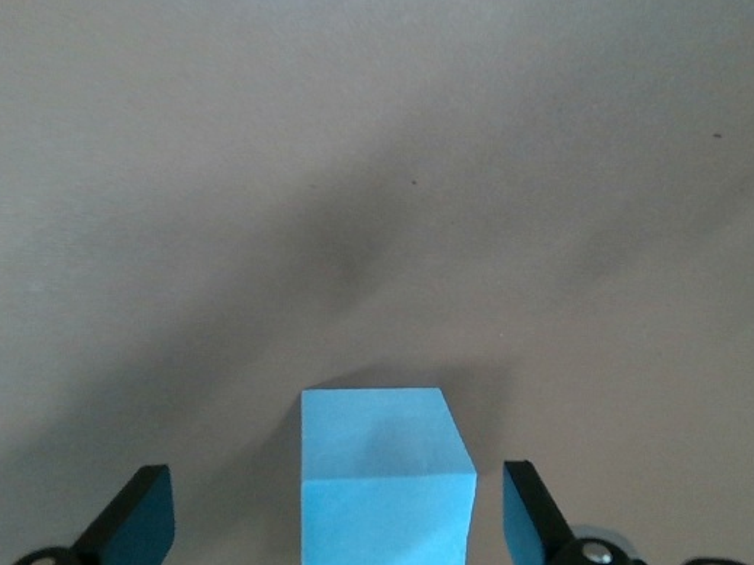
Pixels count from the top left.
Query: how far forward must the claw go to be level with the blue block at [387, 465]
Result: Roughly 0.023 m ahead of the tips.
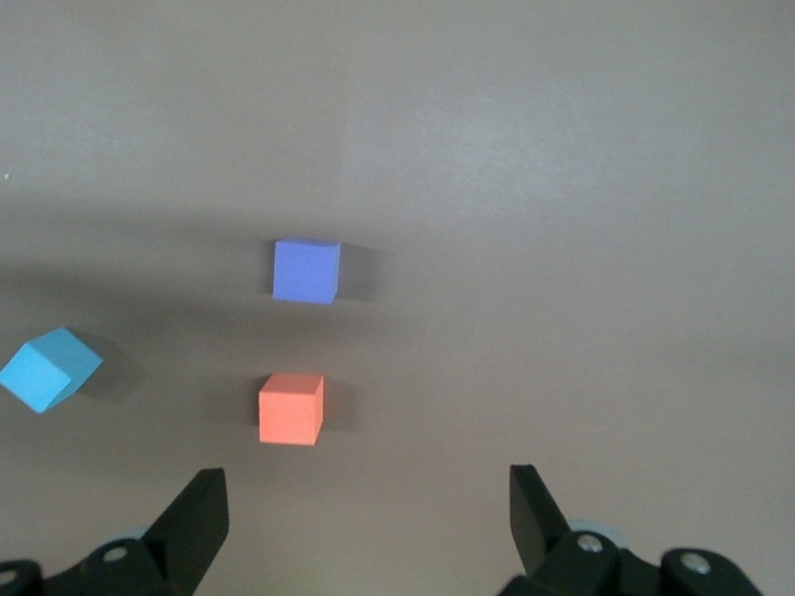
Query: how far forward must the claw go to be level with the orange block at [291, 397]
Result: Roughly 0.357 m ahead of the tips.
